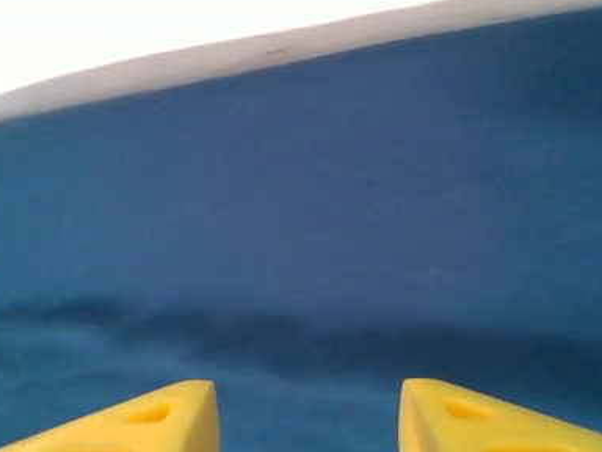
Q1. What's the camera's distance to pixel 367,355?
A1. approx. 18.3 cm

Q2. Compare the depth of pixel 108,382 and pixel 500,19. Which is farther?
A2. pixel 108,382

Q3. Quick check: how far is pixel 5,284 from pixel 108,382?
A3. approx. 6.7 cm

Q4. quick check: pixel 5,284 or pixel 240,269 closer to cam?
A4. pixel 240,269

